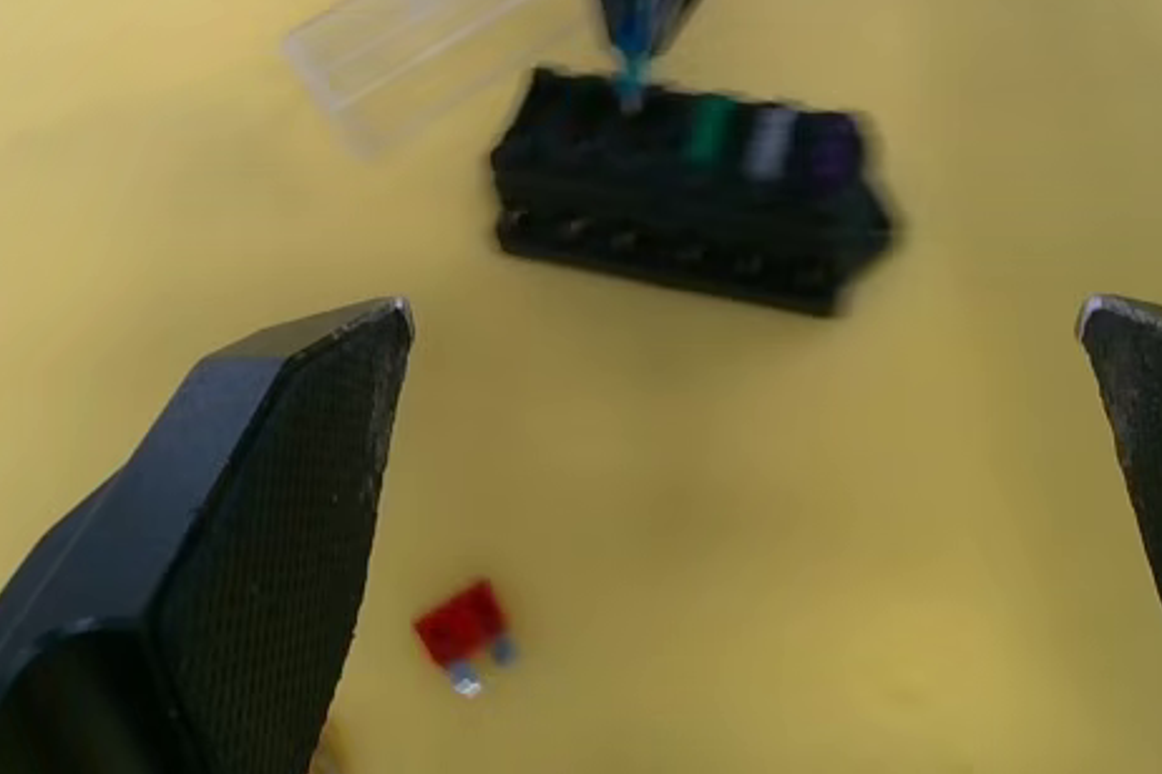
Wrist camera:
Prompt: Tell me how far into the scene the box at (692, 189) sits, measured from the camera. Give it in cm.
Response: 23 cm.

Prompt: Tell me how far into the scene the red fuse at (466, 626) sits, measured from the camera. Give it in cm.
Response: 21 cm.

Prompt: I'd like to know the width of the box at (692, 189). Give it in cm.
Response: 5 cm.

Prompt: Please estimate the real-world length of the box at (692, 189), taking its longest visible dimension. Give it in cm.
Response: 10 cm.

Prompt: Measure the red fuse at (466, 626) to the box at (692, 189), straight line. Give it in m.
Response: 0.11 m.

